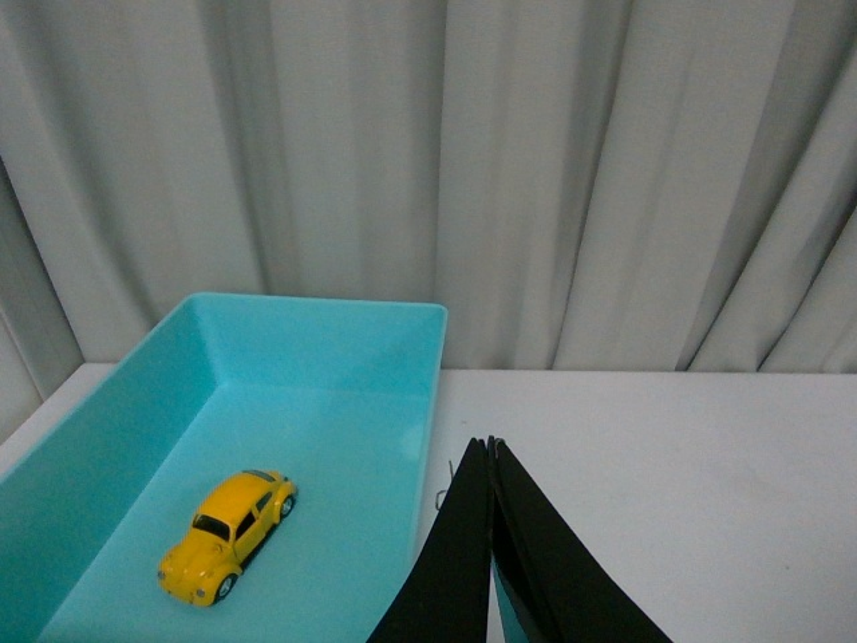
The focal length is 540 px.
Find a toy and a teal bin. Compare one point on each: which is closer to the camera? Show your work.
Toy: pixel (201, 569), depth ≈ 33.1 cm
Teal bin: pixel (311, 389), depth ≈ 53.2 cm
Comparison: 33.1 < 53.2
Answer: toy
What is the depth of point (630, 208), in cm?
45.5
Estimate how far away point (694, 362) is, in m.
0.566
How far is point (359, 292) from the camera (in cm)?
51.4
